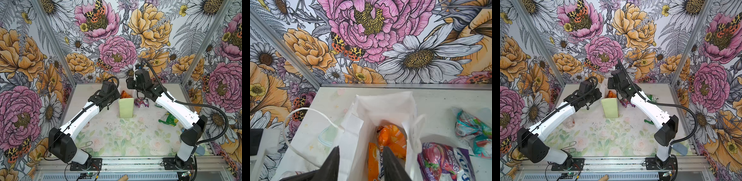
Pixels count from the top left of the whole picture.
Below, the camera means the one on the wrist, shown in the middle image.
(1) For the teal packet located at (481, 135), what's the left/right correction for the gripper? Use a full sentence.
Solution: Compared with the fingertips, the teal packet located at (481, 135) sits off to the side by 327 millimetres right.
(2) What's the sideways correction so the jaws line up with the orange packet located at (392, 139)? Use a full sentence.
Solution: For the fingers to line up with the orange packet located at (392, 139), the hand should shift 93 millimetres right.
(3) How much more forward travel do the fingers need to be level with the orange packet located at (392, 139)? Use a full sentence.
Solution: In the gripper's forward direction, the gap from the tips to the orange packet located at (392, 139) measures 156 millimetres.
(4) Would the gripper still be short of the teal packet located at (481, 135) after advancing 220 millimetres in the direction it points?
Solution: No.
